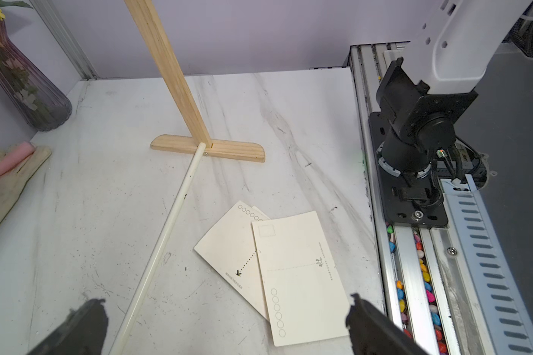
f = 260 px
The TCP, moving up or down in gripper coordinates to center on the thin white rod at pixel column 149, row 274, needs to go 19 centimetres down.
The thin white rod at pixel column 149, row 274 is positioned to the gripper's left.
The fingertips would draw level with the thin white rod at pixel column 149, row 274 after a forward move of 19 centimetres.
